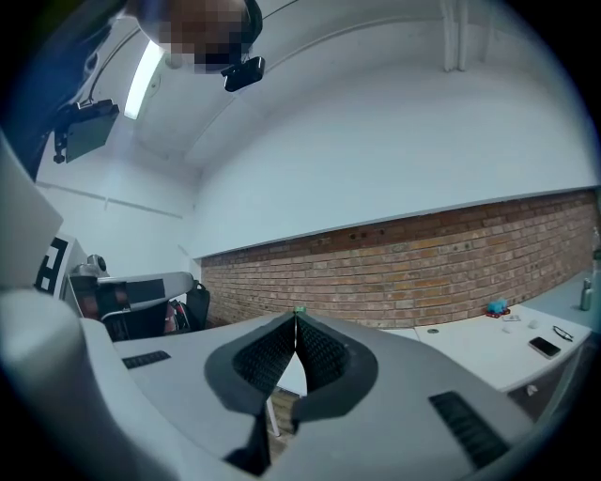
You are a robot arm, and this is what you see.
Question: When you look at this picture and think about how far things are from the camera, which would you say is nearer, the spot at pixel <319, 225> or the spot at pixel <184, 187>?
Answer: the spot at pixel <319, 225>

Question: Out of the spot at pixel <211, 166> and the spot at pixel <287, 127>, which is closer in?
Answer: the spot at pixel <287, 127>

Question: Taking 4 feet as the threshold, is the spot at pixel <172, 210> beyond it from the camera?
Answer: yes

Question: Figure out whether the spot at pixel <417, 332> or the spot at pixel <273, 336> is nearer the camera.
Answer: the spot at pixel <273, 336>

